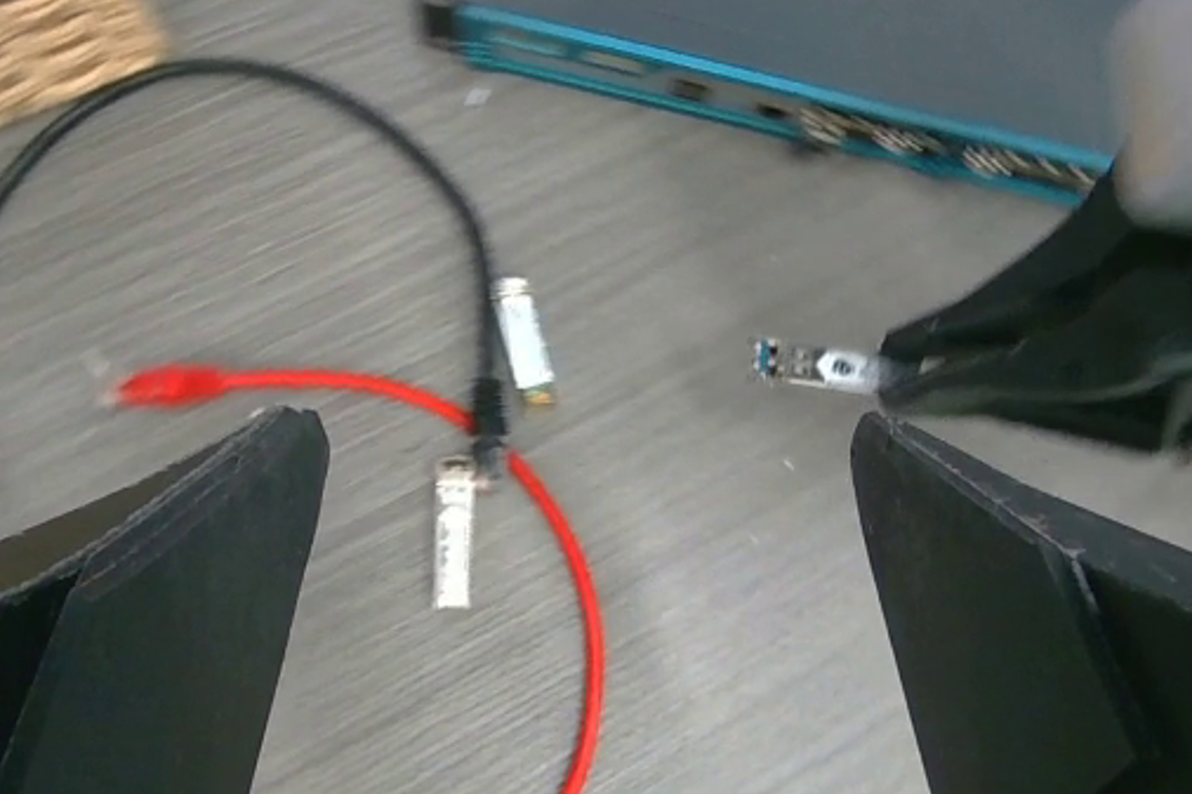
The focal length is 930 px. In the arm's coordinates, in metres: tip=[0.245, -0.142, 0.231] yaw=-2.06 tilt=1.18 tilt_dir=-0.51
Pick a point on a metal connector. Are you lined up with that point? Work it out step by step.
Metal connector: pixel (455, 486)
Spot straight below the gripper: (558, 529)
Offset right in the picture ≈ -0.039 m
Offset up in the picture ≈ 0.016 m
Picture right, in the arm's axes = (cos(yaw), sin(yaw)) = (cos(-2.06), sin(-2.06)) = (-0.470, -0.883)
Picture up, in the arm's axes = (-sin(yaw), cos(yaw)) = (0.883, -0.470)
Move = offset right * picture right + offset up * picture up = -0.039 * (-0.470, -0.883) + 0.016 * (0.883, -0.470) = (0.032, 0.027) m
New position = tip + move = (0.245, -0.142) + (0.032, 0.027) = (0.277, -0.115) m
Length of the move = sqrt(0.032^2 + 0.027^2) = 0.042 m
Lined up (within 0.02 m)? 0.042 >= 0.02, so no
